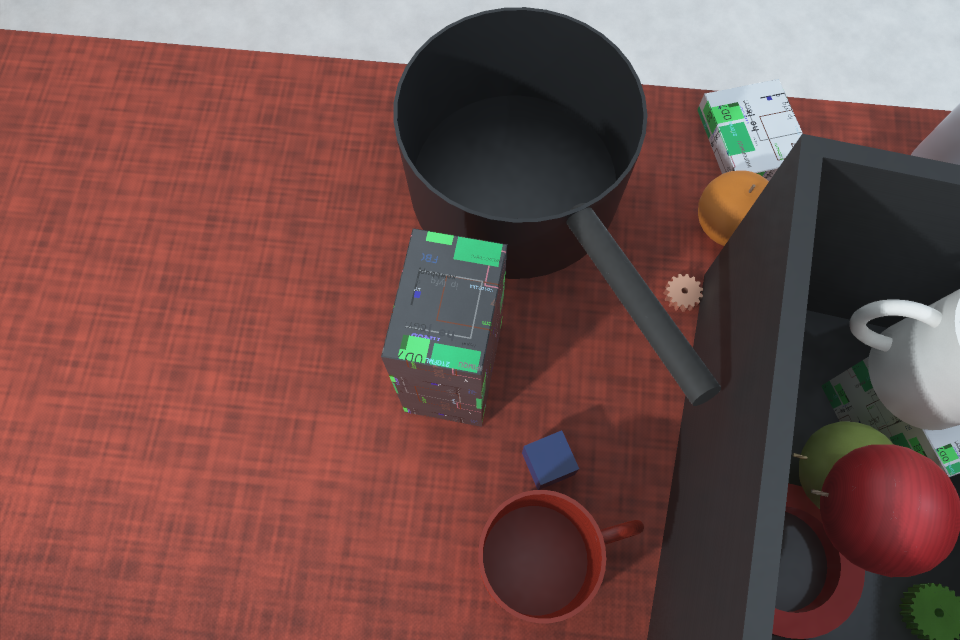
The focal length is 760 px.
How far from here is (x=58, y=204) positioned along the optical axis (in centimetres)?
70.1

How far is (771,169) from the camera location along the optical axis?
2.233ft

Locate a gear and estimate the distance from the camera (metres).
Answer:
(686, 288), 0.659 metres

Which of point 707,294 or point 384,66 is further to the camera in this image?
point 384,66

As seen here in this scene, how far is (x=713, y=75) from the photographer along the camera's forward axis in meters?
1.544

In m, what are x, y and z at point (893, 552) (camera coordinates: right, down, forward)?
(0.245, 0.138, 0.450)

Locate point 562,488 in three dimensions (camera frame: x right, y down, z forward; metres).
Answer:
(0.066, 0.136, 0.612)

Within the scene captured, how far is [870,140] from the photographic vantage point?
2.364ft

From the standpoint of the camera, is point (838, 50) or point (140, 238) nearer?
point (140, 238)

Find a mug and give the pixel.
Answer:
(545, 555)

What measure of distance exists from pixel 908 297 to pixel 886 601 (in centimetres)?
23.4

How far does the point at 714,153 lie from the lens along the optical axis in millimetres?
715

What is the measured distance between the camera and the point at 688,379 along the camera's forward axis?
497 mm

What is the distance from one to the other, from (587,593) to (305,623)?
0.218m

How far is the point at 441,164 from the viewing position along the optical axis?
70.9cm

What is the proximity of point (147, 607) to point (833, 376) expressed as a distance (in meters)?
0.582

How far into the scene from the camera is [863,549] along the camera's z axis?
1.510ft

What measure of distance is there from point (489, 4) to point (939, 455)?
136.1 centimetres

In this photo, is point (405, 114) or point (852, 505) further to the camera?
point (405, 114)
